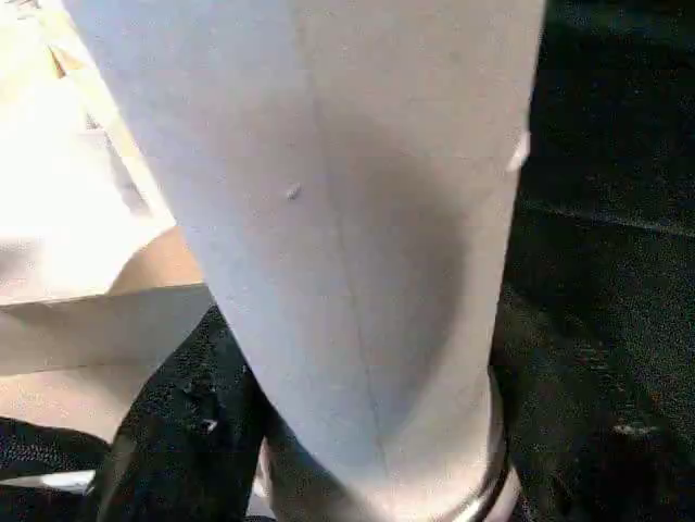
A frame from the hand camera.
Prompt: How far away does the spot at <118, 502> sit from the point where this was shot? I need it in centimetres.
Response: 5.7 cm

